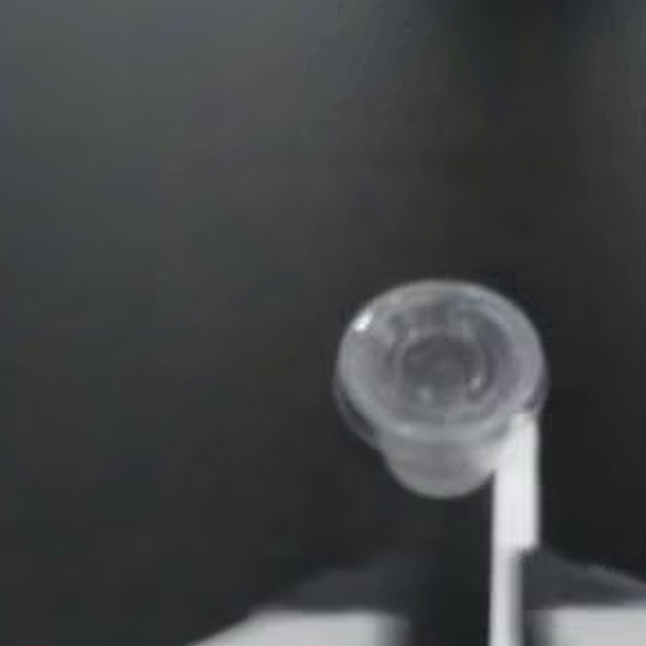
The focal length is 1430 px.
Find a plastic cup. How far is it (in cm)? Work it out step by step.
Location: (441, 376)
Opposite edges: (382, 453), (496, 292)
Apparent size = √((496 − 382)² + (453 − 292)²) = 197 px
True size ≈ 4.1 cm
Depth = focal length × true size / apparent size = 1430 × 4.1 / 197 = 29.8 cm
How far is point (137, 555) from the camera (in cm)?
30.7
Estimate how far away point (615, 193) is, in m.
0.366
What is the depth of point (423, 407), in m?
0.289
